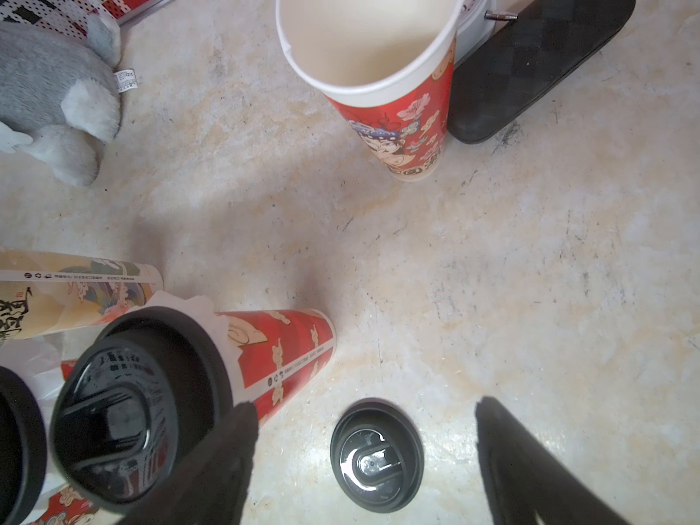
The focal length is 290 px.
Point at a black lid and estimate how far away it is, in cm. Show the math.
Position in the image: (376, 442)
Edges: (330, 456), (423, 456)
Apparent size = 423 - 330 = 93 px
True size ≈ 8.6 cm
Distance = focal length · true size / apparent size = 290 · 8.6 / 93 = 26.8 cm
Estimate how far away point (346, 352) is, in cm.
29.8
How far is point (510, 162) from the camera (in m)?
0.269
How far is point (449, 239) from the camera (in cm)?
27.9
